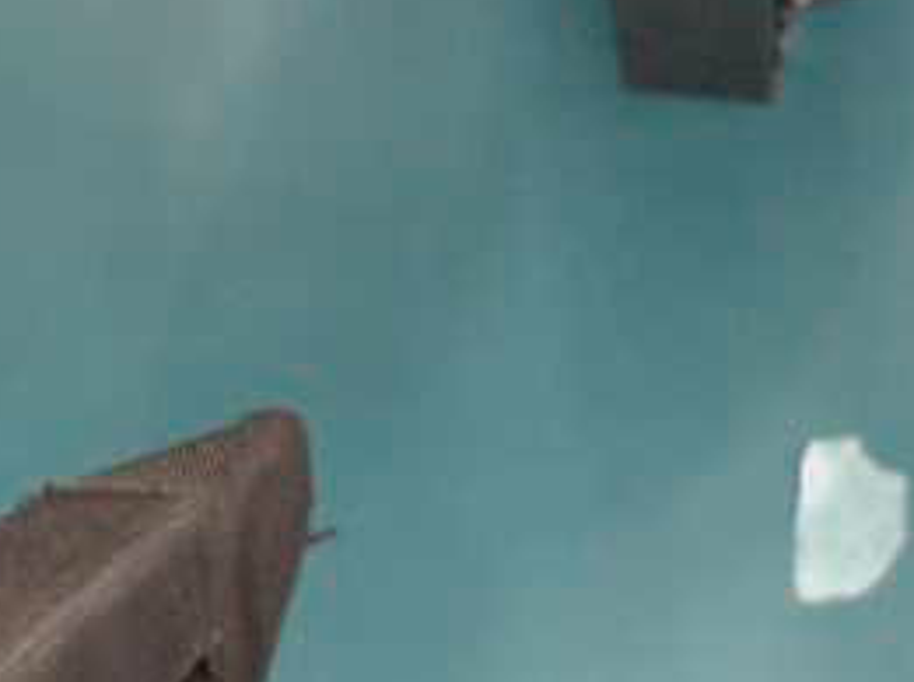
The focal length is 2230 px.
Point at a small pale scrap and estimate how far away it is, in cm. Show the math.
Position in the image: (849, 522)
Edge pixels: (849, 435), (849, 603)
Size in the image = 603 − 435 = 168 px
True size ≈ 1.9 cm
Depth = focal length × true size ÷ size in the image = 2230 × 1.9 ÷ 168 = 25.2 cm
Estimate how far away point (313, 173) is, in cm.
25.7
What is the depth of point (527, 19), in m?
0.261
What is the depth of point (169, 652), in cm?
13.2
